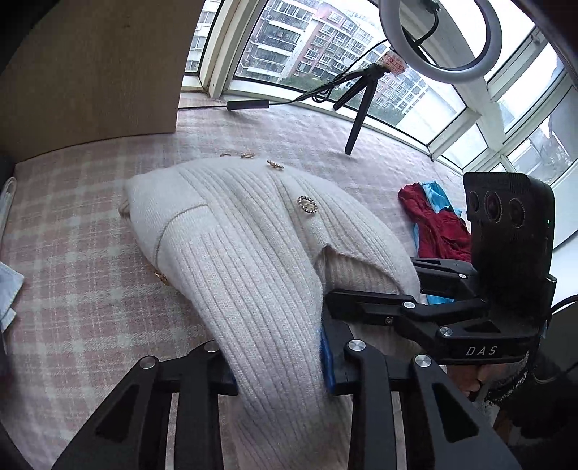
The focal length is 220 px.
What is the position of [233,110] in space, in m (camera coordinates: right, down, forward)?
(-0.085, -0.215, 0.299)

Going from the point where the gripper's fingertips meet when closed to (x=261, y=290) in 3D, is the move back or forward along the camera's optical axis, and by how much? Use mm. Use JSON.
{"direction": "back", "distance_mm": 48}

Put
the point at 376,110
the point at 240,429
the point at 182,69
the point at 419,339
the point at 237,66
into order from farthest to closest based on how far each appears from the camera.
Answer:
the point at 376,110 → the point at 237,66 → the point at 182,69 → the point at 419,339 → the point at 240,429

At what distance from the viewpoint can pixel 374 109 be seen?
0.532 meters

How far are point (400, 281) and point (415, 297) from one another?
0.020 meters

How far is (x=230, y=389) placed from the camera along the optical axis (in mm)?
66

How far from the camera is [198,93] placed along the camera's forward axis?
11.38 inches

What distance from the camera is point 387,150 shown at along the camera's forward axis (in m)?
0.495

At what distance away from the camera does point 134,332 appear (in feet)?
0.419

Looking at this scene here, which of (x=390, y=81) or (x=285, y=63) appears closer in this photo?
(x=285, y=63)

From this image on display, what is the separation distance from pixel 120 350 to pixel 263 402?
125 mm

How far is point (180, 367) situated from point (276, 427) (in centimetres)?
4.6

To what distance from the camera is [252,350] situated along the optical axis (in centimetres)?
7.2

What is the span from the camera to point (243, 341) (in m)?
0.072

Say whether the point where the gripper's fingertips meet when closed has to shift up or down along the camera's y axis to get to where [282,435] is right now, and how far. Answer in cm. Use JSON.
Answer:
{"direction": "down", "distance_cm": 4.4}

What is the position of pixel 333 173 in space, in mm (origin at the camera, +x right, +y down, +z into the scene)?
(72, -110, 322)

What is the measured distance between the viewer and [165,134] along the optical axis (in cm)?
22.3

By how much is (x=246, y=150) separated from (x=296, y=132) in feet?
0.386

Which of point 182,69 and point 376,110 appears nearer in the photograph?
point 182,69

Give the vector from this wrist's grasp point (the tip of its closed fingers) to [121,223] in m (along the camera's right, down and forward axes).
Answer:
(-0.147, -0.054, 0.027)

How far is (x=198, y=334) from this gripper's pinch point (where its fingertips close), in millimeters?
77

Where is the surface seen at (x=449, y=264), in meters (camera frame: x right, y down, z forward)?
(0.122, 0.014, 0.133)

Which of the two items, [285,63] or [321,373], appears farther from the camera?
[285,63]

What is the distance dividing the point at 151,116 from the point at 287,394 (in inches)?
11.81

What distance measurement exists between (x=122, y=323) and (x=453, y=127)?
41.75 inches

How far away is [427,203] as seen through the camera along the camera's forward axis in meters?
0.440

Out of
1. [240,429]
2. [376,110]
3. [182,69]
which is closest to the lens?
[240,429]
